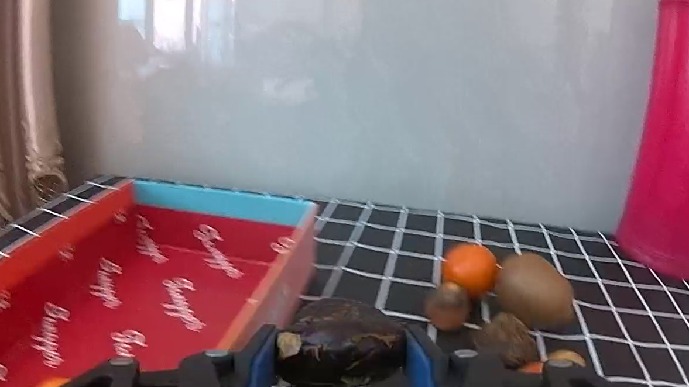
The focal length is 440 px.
width of the dark brown fruit located at (447, 308) (cm)? A rough figure will do. Write numbers in words.
=> Three centimetres
Which is the closer of the two, the dark brown fruit located at (447, 308) or the small brown fruit located at (506, 337)?
=> The small brown fruit
